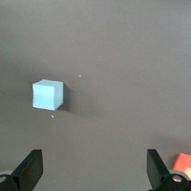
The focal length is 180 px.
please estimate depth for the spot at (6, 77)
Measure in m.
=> 0.515 m
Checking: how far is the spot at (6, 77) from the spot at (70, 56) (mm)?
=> 200 mm
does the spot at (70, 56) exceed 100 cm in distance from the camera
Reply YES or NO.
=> NO
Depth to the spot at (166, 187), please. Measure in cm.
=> 9.6 cm
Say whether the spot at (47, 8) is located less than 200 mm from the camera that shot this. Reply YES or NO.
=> NO
